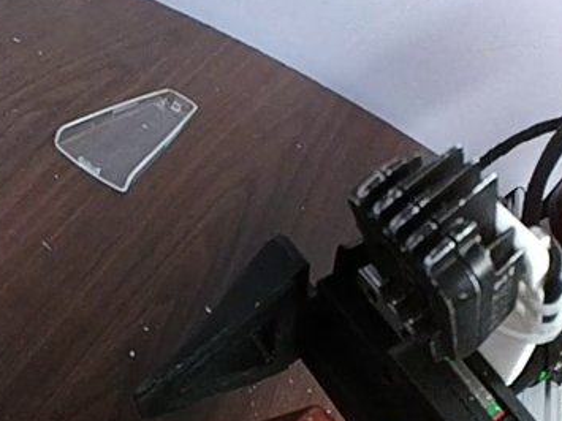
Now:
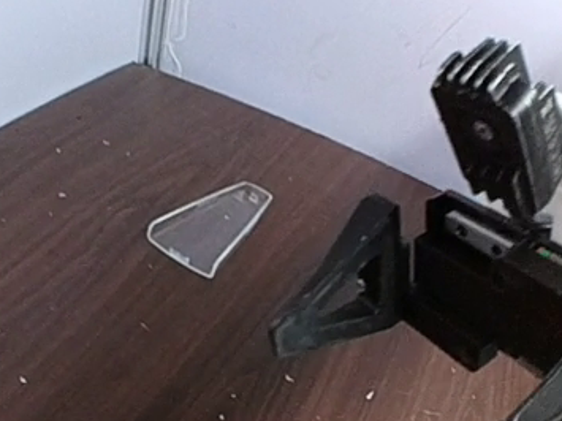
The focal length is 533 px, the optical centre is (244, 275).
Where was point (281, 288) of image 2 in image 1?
[202, 208]
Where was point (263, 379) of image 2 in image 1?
[180, 309]
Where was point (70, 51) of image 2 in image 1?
out of view
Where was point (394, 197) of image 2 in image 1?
[329, 118]
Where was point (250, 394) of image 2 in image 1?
[166, 328]
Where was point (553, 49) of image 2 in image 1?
out of view
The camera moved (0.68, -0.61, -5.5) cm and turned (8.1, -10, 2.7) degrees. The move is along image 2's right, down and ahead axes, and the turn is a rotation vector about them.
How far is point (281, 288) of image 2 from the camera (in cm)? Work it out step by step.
Same point in image 1: (202, 208)
Lens distortion: small
Corrected for the turn = (202, 208) rotated by (-8.1, 10, -2.7) degrees = (294, 284)
Shift in x = 294 - 281 = 13 px
Pixels from centre = 294 - 244 = 50 px
Depth = (focal length · move right - pixels from centre · move ahead) / shift = (533 · 0.68 - 50 · (-5.5)) / 13 = (362.44 - (-275)) / 13 = 637.44 / 13 = 49.0 cm
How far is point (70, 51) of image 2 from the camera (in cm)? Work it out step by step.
Same point in image 1: out of view, so can't triangulate
Depth by eye ≈ 65.3 cm
